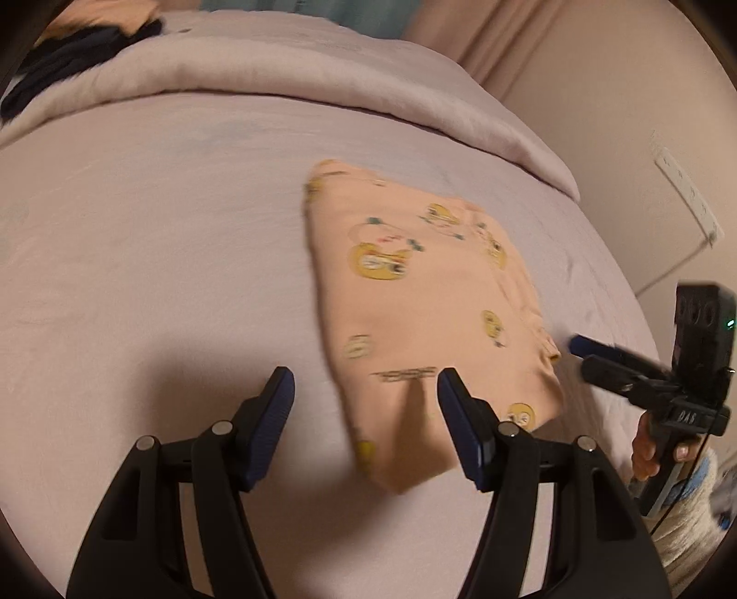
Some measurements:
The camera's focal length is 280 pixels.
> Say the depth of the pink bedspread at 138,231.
140 mm
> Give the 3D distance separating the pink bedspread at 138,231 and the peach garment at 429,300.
196 mm
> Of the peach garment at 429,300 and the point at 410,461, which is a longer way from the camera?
the peach garment at 429,300
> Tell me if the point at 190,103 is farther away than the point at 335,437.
yes
